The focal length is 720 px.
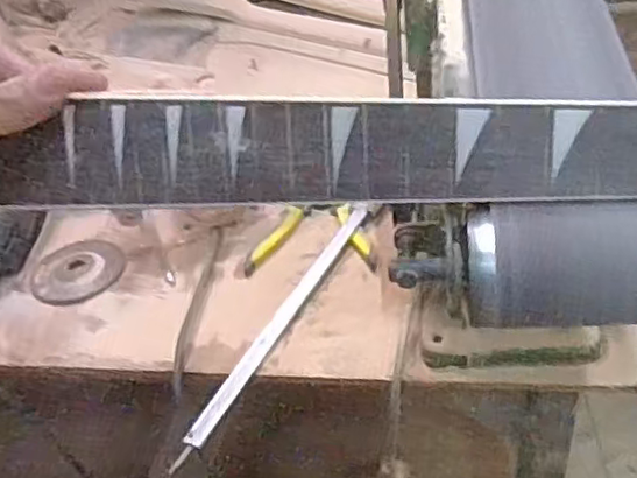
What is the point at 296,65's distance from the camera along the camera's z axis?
1019mm

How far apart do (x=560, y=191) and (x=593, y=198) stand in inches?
0.66

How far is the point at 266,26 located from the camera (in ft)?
3.700

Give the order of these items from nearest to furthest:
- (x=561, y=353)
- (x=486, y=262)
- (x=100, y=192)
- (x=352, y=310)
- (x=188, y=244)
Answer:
(x=486, y=262) < (x=100, y=192) < (x=561, y=353) < (x=352, y=310) < (x=188, y=244)

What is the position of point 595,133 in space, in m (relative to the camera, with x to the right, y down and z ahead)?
(0.137, -0.053, 0.342)

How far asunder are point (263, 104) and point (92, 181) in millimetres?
97

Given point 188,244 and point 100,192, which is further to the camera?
point 188,244

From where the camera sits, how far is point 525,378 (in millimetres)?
595

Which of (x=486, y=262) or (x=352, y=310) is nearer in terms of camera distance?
(x=486, y=262)

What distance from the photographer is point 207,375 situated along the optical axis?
66.8 cm

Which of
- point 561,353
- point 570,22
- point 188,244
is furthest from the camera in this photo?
point 188,244

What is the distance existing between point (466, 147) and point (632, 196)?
87 mm

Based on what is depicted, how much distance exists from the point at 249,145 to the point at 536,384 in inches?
14.03

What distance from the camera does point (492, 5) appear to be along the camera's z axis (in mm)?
516

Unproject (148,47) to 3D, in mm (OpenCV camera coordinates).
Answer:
(-246, -284, 1132)

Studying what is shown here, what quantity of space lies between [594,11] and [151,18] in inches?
33.71

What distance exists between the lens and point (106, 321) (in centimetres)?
72.6

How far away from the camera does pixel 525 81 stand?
437 millimetres

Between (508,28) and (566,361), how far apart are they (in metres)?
0.278

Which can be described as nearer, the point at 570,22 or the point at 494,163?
the point at 494,163

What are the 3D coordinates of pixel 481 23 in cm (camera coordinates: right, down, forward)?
(11.5, -15.2, 50.1)

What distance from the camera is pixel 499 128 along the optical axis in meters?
0.347

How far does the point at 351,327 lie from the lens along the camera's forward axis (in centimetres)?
67.7
